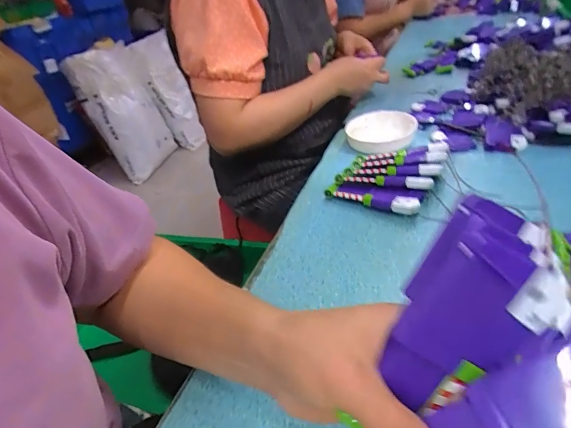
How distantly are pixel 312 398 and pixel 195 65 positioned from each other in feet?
1.903

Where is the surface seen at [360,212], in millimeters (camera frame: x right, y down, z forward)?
(93, -2, 468)

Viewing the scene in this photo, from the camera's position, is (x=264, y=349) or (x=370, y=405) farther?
(x=264, y=349)

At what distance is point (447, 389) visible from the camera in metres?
0.182

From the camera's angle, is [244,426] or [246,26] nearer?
[244,426]

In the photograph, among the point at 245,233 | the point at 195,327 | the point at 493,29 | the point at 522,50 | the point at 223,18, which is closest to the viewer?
the point at 195,327

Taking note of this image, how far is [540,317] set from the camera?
0.164 m

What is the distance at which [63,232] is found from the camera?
0.745 feet

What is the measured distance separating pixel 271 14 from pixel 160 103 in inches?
89.26

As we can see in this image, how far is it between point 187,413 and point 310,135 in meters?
0.630

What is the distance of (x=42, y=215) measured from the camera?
217 millimetres

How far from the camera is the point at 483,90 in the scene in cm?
68.0

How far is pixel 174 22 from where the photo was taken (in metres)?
0.658

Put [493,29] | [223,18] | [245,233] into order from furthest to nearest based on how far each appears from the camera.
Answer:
[493,29], [245,233], [223,18]

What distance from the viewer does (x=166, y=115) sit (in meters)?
2.700

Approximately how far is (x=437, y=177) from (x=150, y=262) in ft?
1.119

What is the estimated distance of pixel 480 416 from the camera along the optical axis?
0.545 feet

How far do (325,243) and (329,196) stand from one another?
0.086 m

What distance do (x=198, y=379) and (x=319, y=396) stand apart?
16.0 cm

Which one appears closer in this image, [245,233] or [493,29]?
[245,233]

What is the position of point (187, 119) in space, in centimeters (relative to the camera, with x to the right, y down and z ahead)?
(-66.4, -64.0, 268.7)

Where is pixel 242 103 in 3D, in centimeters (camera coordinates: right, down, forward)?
(-7.3, -19.1, 67.7)

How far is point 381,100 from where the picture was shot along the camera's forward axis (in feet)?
2.572
